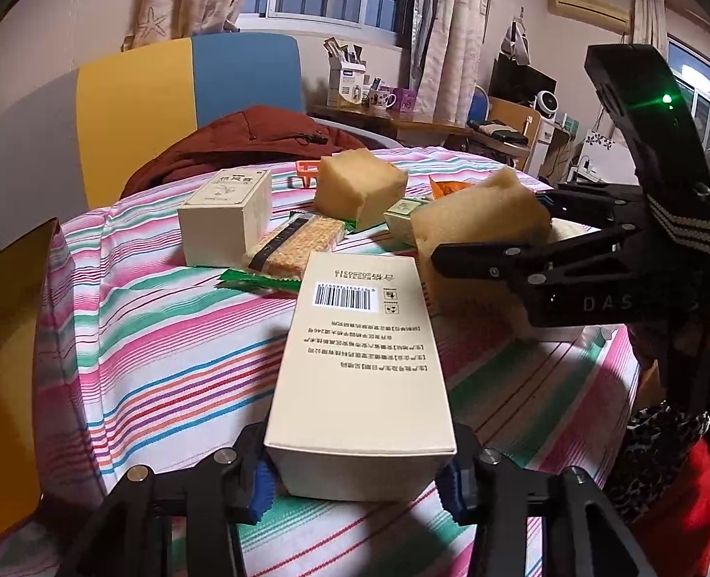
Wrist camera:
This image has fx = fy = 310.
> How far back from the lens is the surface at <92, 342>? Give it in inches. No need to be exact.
About 6 inches.
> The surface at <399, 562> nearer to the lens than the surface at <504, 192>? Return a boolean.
True
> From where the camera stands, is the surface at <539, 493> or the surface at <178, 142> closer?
The surface at <539, 493>.
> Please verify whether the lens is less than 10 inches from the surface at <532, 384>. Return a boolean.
True
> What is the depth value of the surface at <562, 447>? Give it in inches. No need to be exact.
About 5 inches.
